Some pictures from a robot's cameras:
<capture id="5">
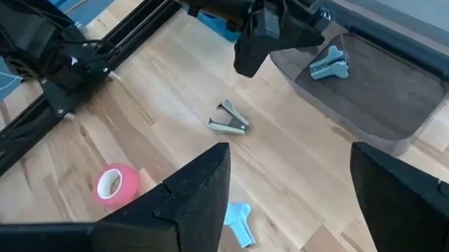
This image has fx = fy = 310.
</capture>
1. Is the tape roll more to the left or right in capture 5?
left
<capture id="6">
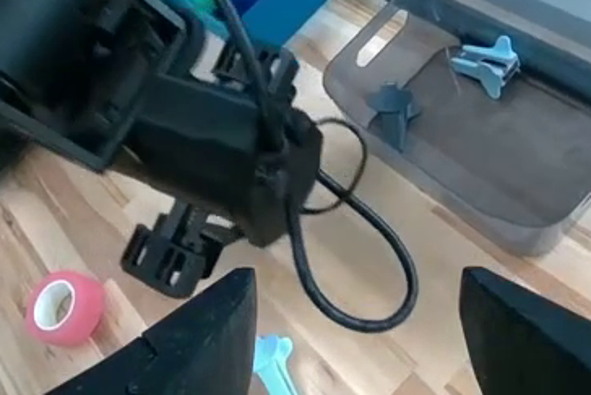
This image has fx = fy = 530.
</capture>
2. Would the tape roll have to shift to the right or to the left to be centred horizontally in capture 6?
right
